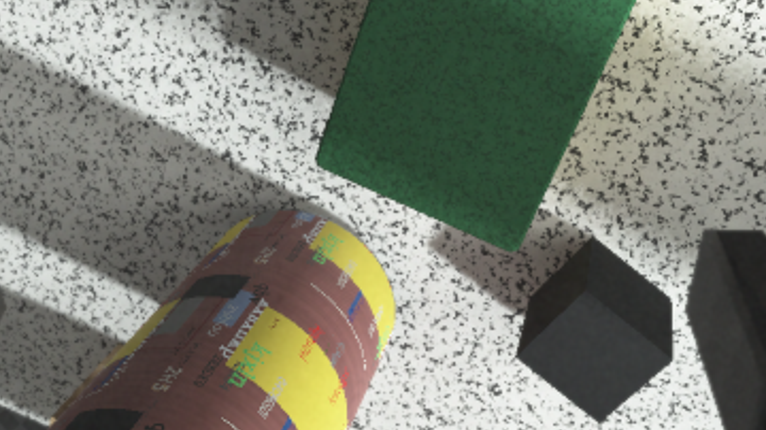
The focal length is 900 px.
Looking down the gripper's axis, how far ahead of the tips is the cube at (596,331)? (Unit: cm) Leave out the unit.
8
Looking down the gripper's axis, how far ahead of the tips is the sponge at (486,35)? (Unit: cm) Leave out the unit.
10
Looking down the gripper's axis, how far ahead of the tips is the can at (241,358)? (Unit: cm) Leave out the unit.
6
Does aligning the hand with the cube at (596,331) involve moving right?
Yes
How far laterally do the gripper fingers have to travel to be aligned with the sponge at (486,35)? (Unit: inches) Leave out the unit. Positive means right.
+1
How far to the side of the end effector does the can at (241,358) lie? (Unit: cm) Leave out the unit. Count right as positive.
-3
